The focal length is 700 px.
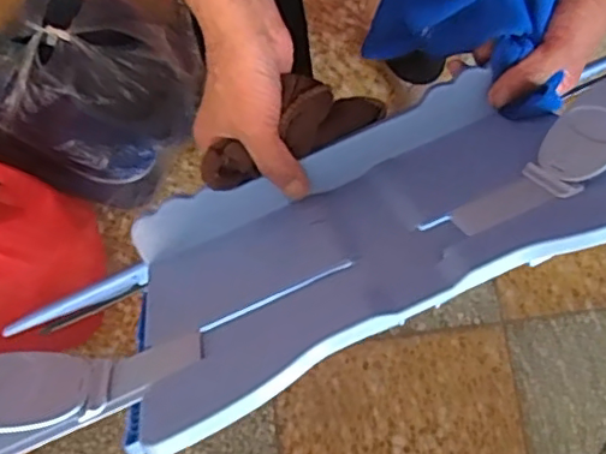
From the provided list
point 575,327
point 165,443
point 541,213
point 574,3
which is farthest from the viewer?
point 575,327

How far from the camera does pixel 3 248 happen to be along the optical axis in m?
0.970

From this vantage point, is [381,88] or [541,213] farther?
[381,88]

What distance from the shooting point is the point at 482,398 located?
1.160 m

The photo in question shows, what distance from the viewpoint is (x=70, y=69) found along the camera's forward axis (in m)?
1.020

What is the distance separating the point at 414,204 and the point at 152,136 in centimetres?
77.9

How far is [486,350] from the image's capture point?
3.873ft

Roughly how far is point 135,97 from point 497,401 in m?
0.762

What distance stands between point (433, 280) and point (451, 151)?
6.26 inches

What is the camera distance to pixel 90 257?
1.057 metres

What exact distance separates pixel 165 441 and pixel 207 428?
0.76 inches

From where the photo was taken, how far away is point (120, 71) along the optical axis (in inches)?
41.30

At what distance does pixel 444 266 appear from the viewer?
0.360m

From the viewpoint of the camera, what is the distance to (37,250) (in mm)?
1002

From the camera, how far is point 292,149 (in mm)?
483

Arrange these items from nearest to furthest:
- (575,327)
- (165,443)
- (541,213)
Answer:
(165,443), (541,213), (575,327)

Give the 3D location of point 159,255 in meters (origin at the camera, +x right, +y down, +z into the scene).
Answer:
(-0.099, 0.020, 0.496)

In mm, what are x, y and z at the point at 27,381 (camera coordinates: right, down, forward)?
(-144, 81, 378)

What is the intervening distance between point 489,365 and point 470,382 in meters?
0.045

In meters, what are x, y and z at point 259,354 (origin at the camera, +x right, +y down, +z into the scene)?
(-0.021, 0.064, 0.351)

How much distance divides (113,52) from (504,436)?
0.869 m

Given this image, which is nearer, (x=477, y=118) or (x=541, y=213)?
(x=541, y=213)

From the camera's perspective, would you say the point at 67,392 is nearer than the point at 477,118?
Yes
